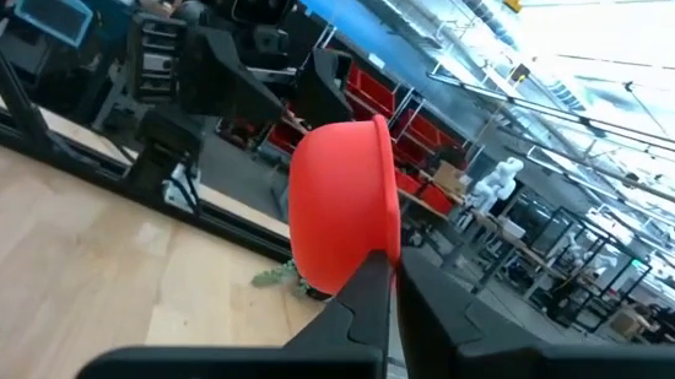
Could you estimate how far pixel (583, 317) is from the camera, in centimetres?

Somewhere near 518.6 centimetres.

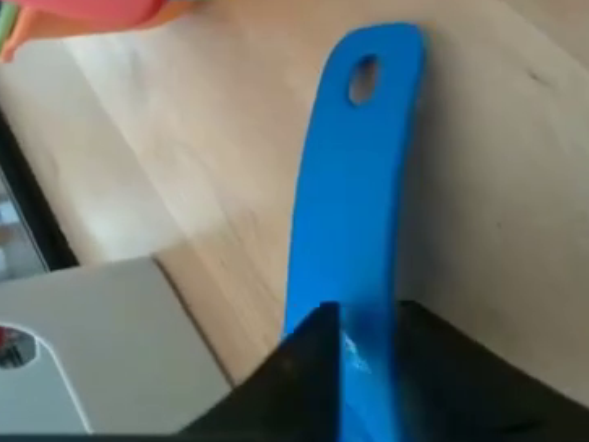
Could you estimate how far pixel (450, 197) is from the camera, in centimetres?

Somewhere near 9.9 centimetres.

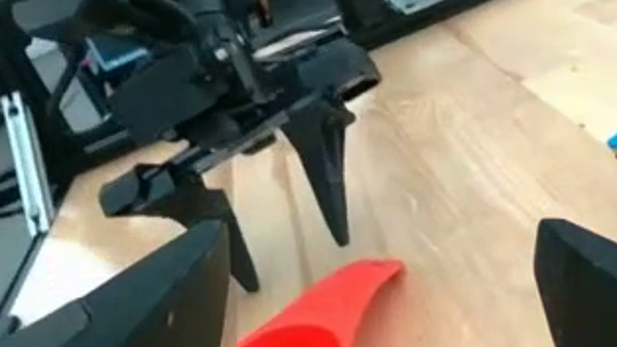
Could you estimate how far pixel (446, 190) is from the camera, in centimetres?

Somewhere near 39.2 centimetres.

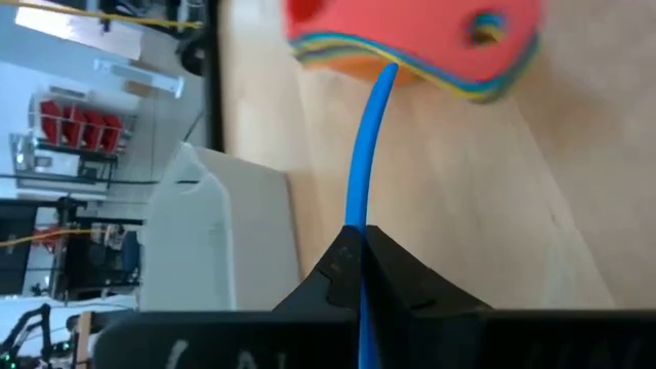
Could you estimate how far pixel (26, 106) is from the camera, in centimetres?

Somewhere near 381.8 centimetres.

